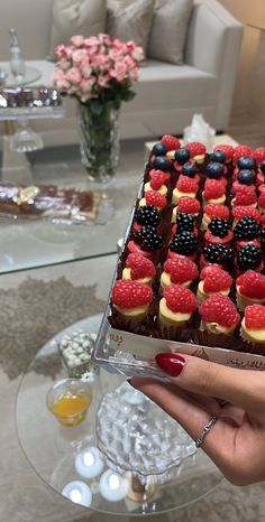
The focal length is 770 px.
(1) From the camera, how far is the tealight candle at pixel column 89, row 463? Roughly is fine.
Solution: Estimated at 0.82 meters.
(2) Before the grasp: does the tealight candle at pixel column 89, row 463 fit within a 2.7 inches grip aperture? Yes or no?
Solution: Yes.
